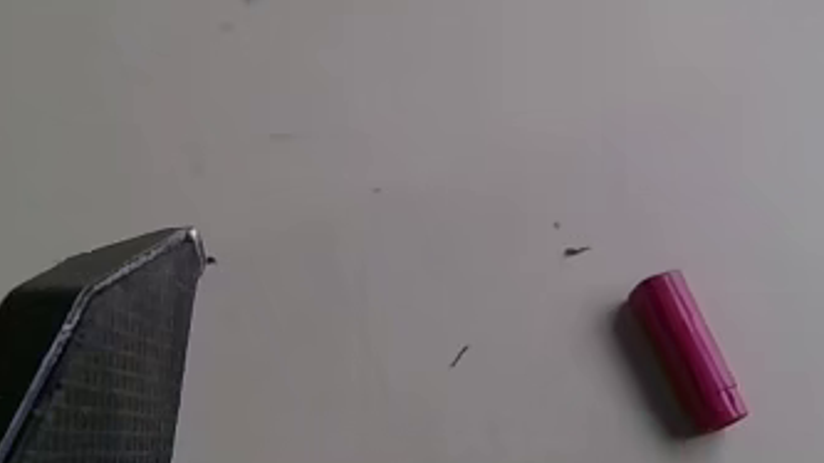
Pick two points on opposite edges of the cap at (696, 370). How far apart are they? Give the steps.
Actual span ~ 3.4 cm
Edge pixels: (649, 277), (725, 427)
Span in the image = sqrt((725 - 649)**2 + (427 - 277)**2) = 168 px
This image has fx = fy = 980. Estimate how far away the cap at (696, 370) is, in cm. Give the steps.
Depth = focal length * actual span / span in the image = 980 * 3.4 / 168 = 19.8 cm
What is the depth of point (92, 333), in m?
0.073
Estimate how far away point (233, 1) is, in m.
0.238
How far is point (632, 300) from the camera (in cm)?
21.3
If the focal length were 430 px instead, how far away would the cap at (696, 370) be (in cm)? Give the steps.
Depth = focal length * actual span / span in the image = 430 * 3.4 / 168 = 8.7 cm
